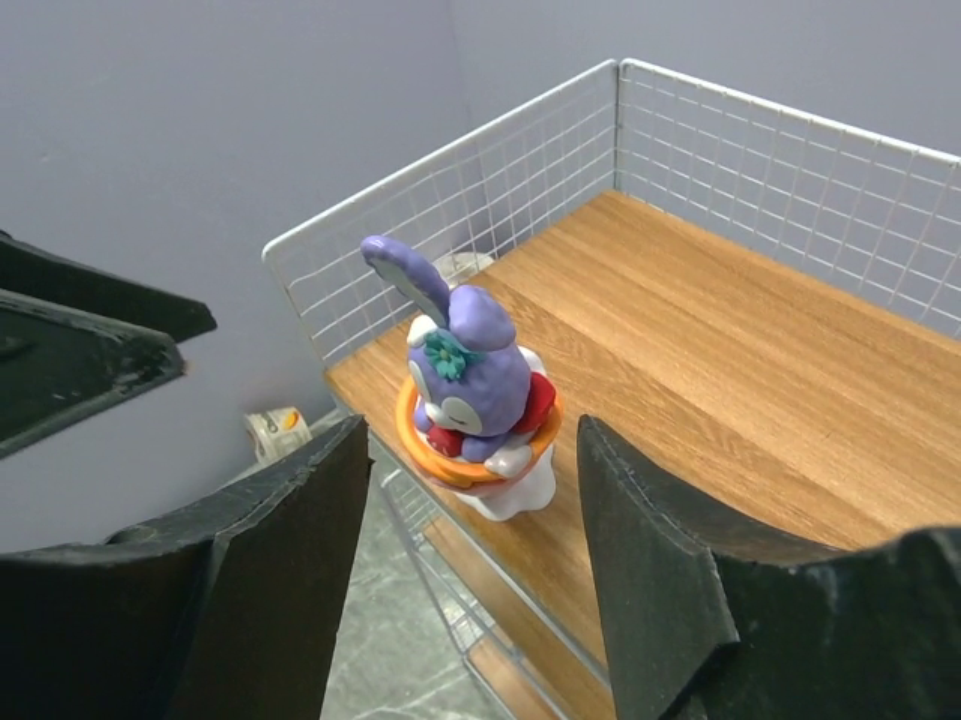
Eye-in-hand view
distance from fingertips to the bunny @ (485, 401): 0.9 cm
